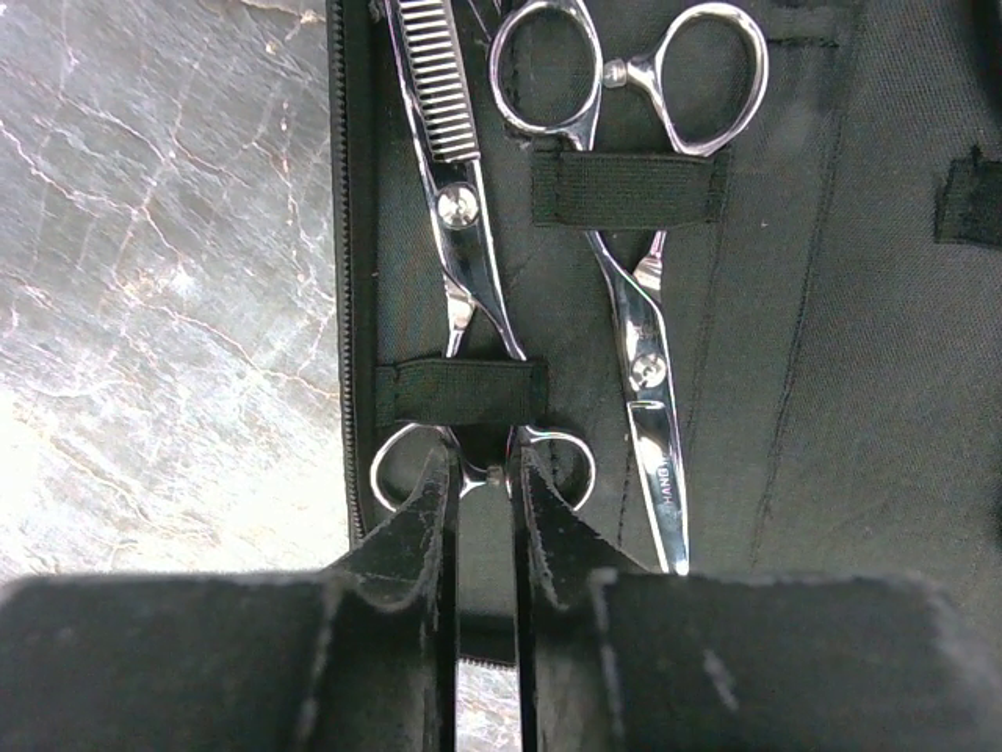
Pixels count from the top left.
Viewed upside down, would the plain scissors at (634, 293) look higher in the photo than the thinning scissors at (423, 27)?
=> yes
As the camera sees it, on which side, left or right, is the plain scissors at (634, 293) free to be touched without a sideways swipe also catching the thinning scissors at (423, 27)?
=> right
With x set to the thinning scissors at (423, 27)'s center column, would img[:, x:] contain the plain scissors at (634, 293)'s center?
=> yes
